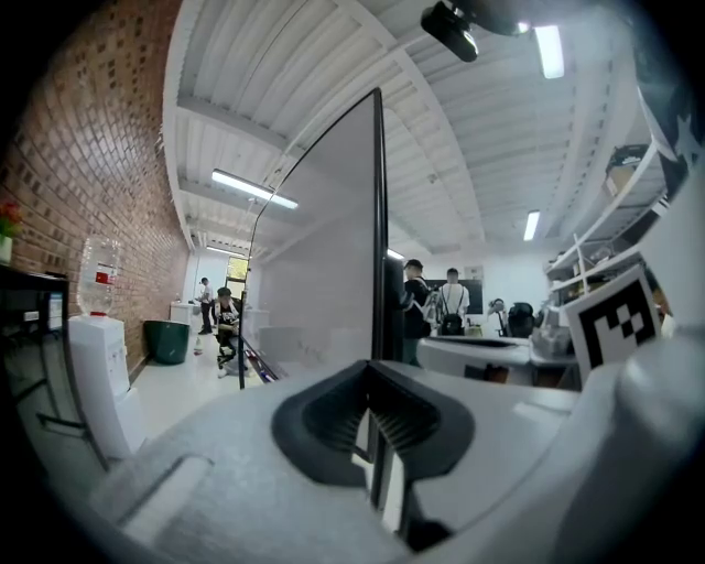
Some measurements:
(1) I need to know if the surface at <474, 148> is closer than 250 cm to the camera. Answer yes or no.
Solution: Yes
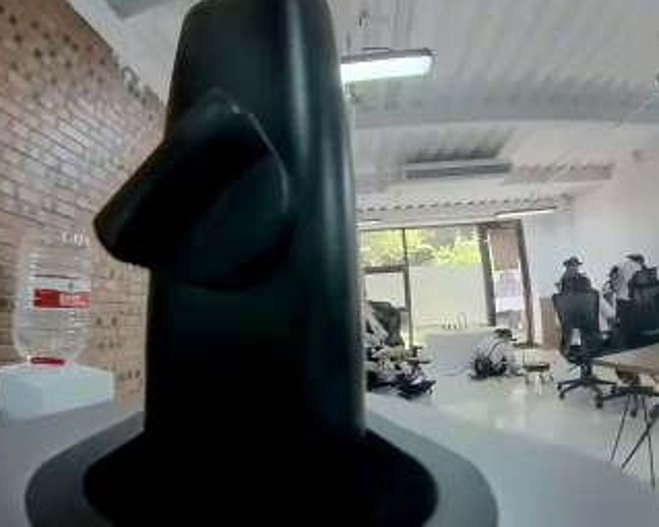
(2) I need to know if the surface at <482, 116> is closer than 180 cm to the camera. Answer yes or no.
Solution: No
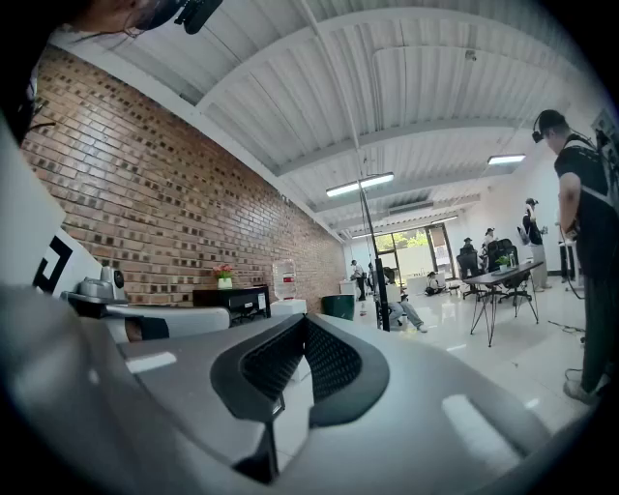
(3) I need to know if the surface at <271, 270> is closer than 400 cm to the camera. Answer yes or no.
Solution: Yes
